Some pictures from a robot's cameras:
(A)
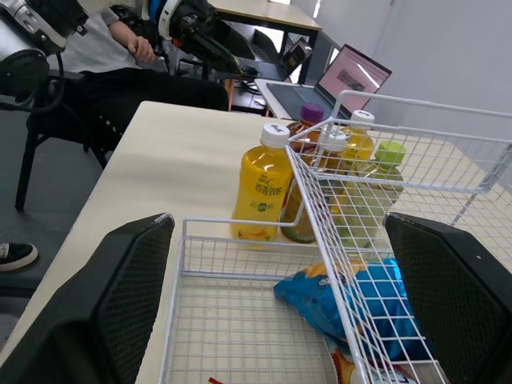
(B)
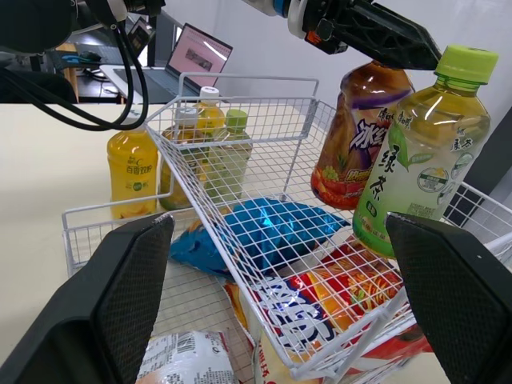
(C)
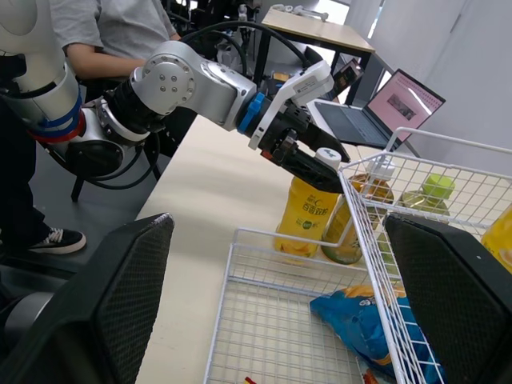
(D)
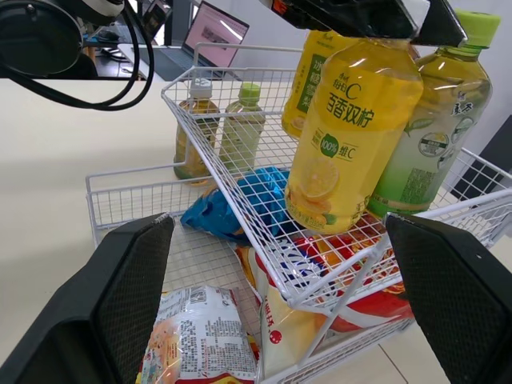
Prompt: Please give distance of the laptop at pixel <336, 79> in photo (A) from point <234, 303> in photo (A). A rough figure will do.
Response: About 109cm

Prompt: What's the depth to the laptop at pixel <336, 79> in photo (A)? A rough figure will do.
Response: About 120cm

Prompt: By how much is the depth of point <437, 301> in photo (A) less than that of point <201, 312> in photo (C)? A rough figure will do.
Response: 25cm

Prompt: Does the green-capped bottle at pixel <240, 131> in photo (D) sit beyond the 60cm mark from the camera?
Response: No

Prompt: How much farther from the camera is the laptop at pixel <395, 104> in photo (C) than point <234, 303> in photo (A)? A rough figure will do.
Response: 83cm

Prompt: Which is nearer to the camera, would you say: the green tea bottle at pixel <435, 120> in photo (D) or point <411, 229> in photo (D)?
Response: Point <411, 229> in photo (D)

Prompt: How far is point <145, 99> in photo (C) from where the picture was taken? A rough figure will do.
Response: About 33cm

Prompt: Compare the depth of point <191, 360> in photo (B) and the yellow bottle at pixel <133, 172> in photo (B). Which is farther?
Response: The yellow bottle at pixel <133, 172> in photo (B)

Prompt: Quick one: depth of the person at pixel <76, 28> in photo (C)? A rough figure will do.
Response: About 93cm

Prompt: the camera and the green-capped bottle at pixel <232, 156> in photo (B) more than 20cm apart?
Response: Yes

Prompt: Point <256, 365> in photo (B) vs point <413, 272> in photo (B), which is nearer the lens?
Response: Point <413, 272> in photo (B)

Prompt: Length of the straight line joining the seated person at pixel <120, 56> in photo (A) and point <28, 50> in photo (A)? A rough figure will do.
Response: About 93cm

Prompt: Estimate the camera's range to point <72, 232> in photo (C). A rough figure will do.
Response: About 119cm

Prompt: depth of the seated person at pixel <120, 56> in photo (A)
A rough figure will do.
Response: About 113cm

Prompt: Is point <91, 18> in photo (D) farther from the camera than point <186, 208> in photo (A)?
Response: No

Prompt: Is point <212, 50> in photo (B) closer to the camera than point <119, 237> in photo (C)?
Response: No

